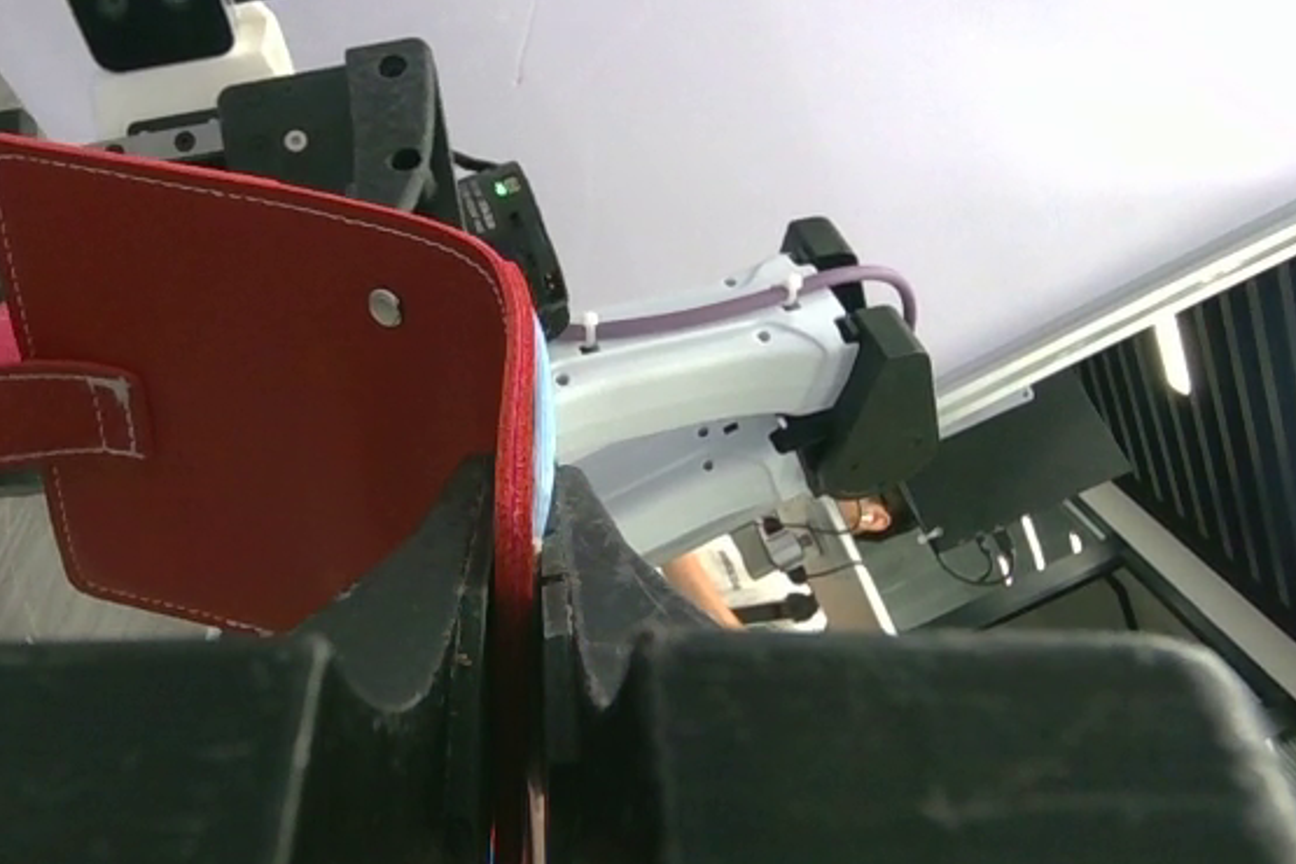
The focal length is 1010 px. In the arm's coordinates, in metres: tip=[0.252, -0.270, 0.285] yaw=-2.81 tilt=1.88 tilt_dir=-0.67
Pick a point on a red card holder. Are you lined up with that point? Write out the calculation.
Red card holder: pixel (246, 360)
Going straight down, the gripper lands: left of the image
Offset right in the image ≈ -0.033 m (measured in the arm's xy plane; from this camera angle, the point appears right of the landing spot)
Offset up in the image ≈ 0.034 m
Image right, in the arm's axes = (cos(yaw), sin(yaw)) = (cos(-2.81), sin(-2.81)) = (-0.946, -0.326)
Image up, in the arm's axes = (-sin(yaw), cos(yaw)) = (0.326, -0.946)
Move = offset right · image right + offset up · image up = -0.033 · (-0.946, -0.326) + 0.034 · (0.326, -0.946) = (0.042, -0.021) m
Goal = tip + move = (0.252, -0.270) + (0.042, -0.021) = (0.294, -0.291) m
Length of the move = √(0.042² + (-0.021)²) = 0.047 m
Lined up (within 0.02 m)? 0.047 ≥ 0.02, so no
